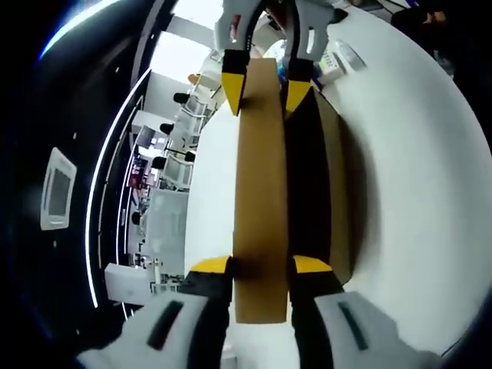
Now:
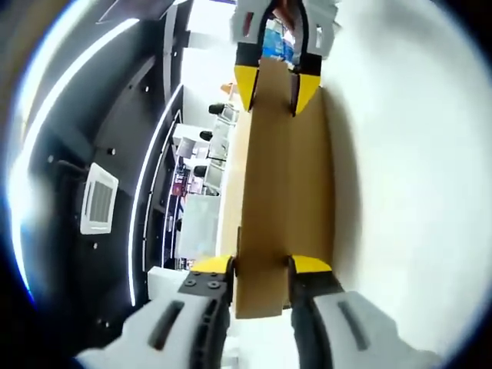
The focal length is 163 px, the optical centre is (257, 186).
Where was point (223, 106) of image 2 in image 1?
[188, 96]
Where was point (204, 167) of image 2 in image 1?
[164, 159]
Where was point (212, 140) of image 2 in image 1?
[173, 131]
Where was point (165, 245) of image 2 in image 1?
[119, 240]
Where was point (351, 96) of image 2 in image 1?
[371, 134]
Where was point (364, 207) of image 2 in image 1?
[378, 217]
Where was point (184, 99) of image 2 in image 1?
[148, 85]
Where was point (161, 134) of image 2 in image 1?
[122, 121]
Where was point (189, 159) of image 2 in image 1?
[147, 149]
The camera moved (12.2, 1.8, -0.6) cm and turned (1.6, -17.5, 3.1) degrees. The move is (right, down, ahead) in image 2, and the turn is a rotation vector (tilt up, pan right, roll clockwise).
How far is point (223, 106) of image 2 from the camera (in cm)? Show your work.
Match in image 1: (188, 96)
Lens distortion: too large to triangulate
Depth by eye ≈ 326.5 cm
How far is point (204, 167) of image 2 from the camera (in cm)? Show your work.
Match in image 1: (164, 159)
Lens distortion: too large to triangulate
Depth by eye ≈ 261.0 cm
